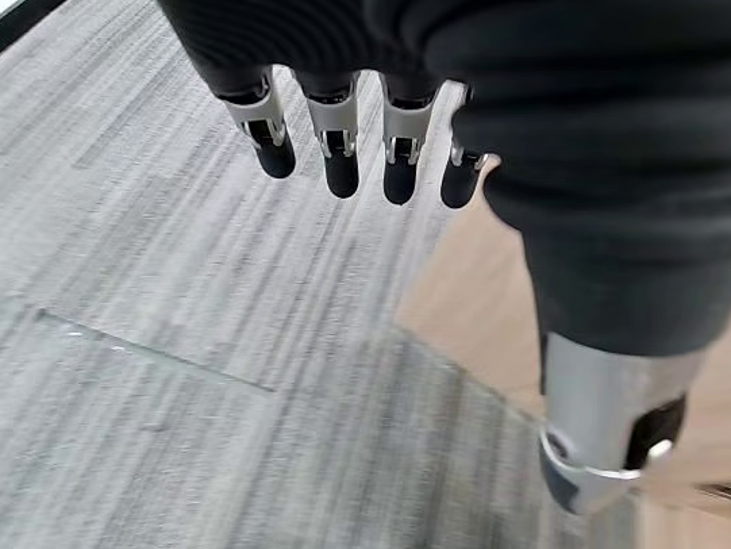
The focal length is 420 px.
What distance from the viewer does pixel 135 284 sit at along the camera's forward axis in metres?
0.579

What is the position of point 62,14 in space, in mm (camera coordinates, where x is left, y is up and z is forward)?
(578, 497, 839)

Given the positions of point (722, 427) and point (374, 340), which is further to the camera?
point (374, 340)

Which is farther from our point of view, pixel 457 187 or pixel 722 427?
pixel 722 427

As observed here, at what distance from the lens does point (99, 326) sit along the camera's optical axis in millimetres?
543

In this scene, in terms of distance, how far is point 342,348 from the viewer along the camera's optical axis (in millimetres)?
577

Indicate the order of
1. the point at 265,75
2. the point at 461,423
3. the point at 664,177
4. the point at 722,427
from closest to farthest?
the point at 664,177 < the point at 265,75 < the point at 722,427 < the point at 461,423

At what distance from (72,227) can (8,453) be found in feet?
1.001

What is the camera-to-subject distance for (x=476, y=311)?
45.3 centimetres

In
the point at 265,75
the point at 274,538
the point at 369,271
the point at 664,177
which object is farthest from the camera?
the point at 369,271

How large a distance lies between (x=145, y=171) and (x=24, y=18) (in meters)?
0.406

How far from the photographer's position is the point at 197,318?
568mm

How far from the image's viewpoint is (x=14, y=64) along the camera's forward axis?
2.476 feet

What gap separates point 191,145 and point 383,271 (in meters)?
0.386

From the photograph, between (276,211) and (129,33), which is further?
(129,33)

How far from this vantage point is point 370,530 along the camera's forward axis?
470mm

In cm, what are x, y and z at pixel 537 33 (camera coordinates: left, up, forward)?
(-1.8, 2.6, 4.7)

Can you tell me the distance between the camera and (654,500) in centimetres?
51.3

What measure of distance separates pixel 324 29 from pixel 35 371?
60.6cm

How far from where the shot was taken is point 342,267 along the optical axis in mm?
642

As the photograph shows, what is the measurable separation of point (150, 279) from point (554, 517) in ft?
2.016

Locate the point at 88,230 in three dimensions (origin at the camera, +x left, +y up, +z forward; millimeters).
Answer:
(394, 62, 610)

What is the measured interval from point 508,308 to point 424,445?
0.739ft
